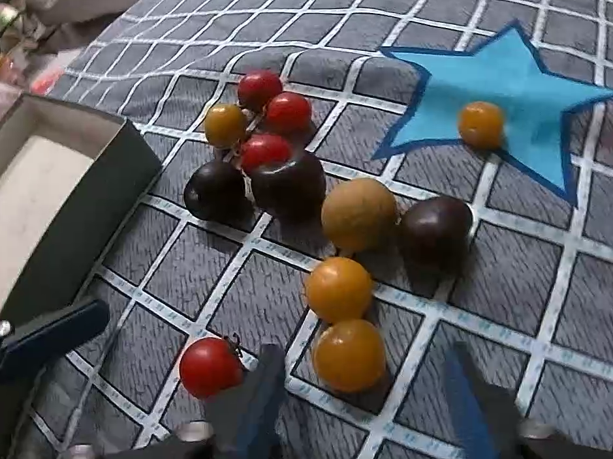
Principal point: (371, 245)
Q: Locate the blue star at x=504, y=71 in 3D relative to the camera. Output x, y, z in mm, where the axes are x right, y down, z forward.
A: (72, -93, 180)
